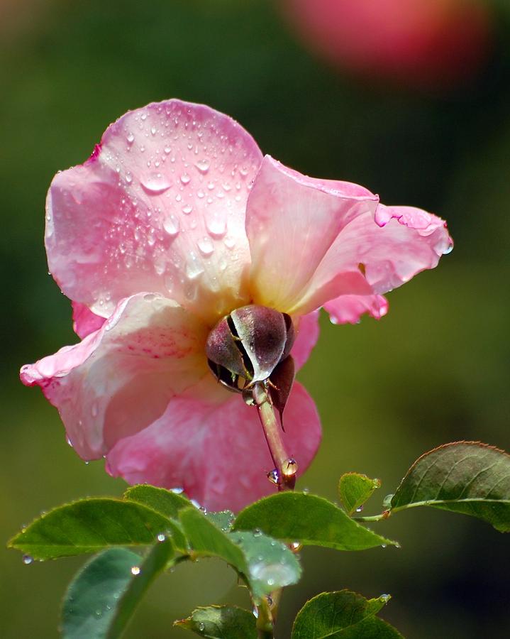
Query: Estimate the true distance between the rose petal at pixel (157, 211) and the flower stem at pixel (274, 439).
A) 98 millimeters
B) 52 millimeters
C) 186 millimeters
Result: B)
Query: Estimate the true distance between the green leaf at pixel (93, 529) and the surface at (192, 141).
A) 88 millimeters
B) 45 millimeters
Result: A)
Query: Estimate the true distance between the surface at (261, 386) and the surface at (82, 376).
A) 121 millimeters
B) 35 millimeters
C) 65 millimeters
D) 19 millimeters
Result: B)
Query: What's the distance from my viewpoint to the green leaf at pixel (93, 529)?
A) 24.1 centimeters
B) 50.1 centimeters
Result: A)
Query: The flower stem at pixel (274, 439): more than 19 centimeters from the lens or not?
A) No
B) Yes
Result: B)
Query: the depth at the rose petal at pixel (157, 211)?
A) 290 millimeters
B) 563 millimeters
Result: A)
